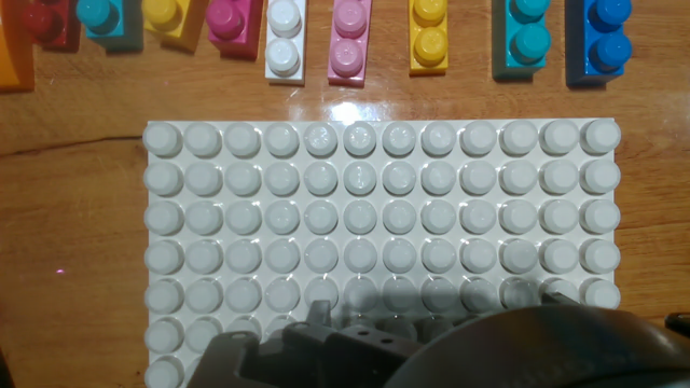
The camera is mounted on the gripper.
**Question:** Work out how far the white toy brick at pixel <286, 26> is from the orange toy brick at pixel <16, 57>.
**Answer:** Roughly 22.9 cm in a straight line.

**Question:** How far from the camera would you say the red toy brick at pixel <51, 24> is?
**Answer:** 38.8 cm, roughly.

